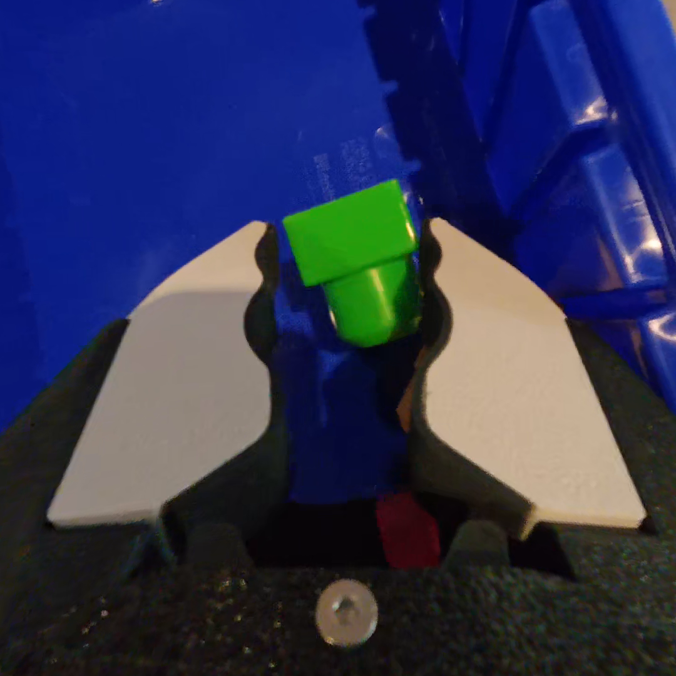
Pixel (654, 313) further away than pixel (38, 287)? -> nope
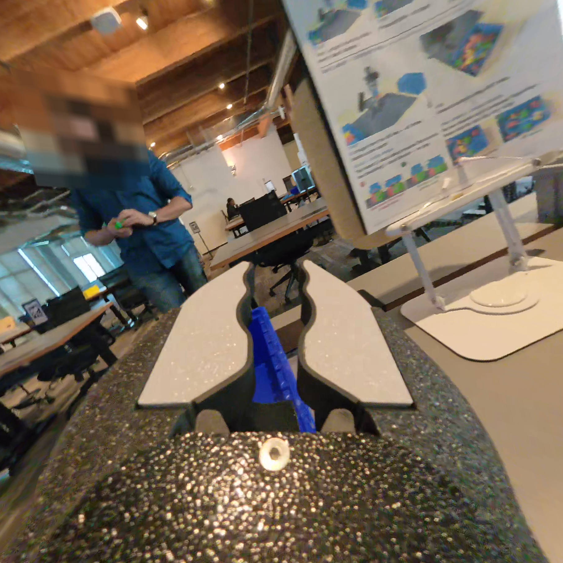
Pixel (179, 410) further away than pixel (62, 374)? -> nope
